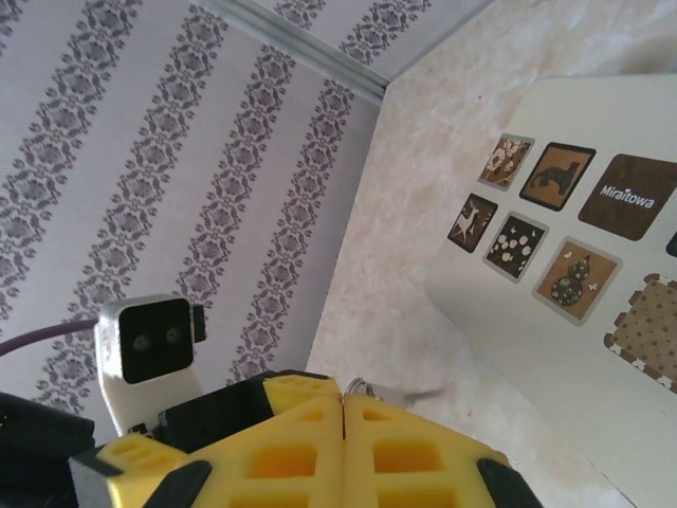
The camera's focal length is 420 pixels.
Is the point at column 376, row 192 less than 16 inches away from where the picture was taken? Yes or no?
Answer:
no
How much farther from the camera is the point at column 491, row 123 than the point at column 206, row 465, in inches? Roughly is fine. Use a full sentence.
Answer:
Behind the point at column 206, row 465, at a greater camera distance, sits the point at column 491, row 123, by 16 inches.
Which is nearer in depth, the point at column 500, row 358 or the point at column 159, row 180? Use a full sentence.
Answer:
Measured from the camera, the closer of the point at column 500, row 358 and the point at column 159, row 180 is the point at column 500, row 358.
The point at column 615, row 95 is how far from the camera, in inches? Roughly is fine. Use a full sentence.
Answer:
The scene depth at the point at column 615, row 95 is 9 inches.
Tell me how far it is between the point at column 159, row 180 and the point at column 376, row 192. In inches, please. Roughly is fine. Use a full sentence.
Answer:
In the real scene, the point at column 159, row 180 and the point at column 376, row 192 are separated by 14 inches, point to point.
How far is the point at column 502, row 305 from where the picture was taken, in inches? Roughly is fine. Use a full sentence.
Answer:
The distance from the camera to the point at column 502, row 305 is 10 inches.
